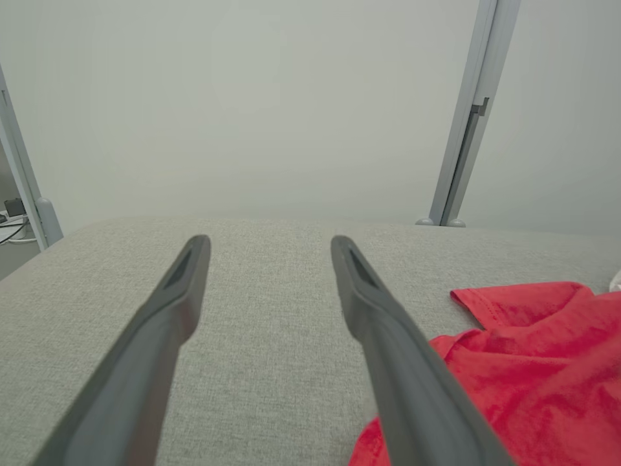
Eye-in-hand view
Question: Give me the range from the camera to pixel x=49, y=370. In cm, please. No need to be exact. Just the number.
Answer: 21

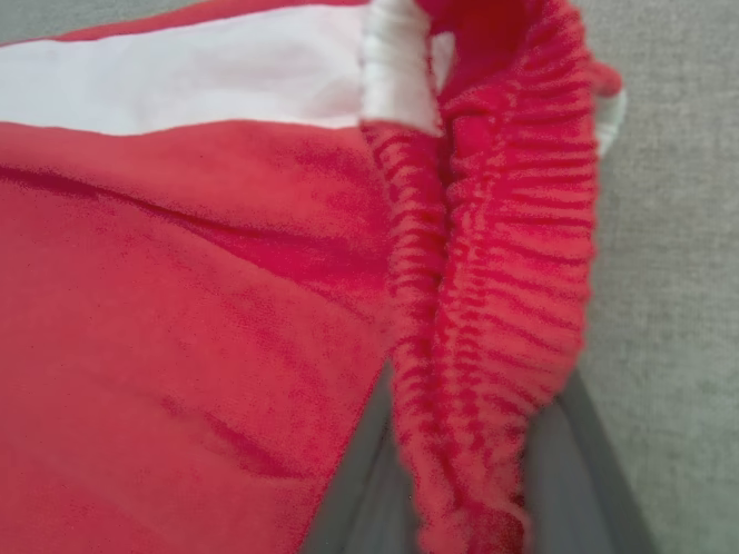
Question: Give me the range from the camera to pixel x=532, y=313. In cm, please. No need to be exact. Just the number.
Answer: 7

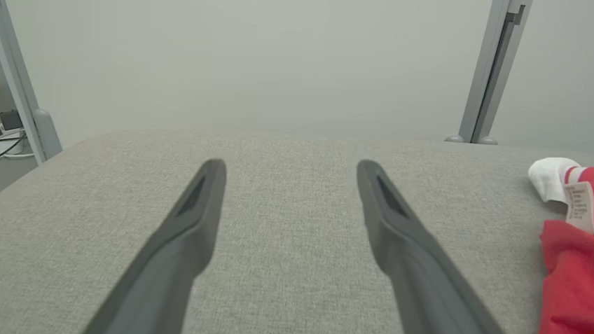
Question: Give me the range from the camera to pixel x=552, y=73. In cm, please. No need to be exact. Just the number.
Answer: 62

